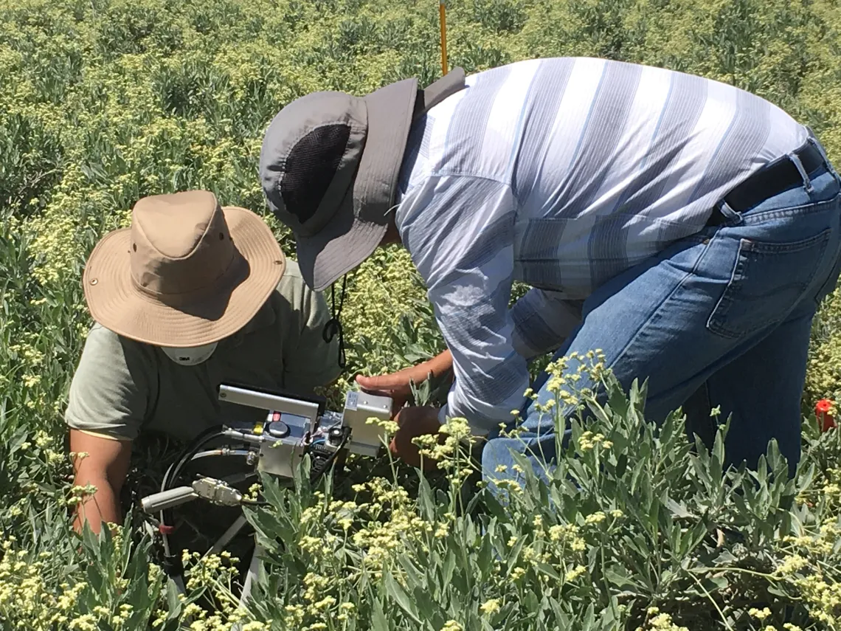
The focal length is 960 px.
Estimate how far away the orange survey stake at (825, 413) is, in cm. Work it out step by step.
Edge pixels: (822, 398), (826, 431)
Physical size ≈ 11.3 cm
Apparent size = √((826 − 822)² + (431 − 398)²) = 33 px
Depth = focal length × physical size / apparent size = 960 × 11.3 / 33 = 328.7 cm
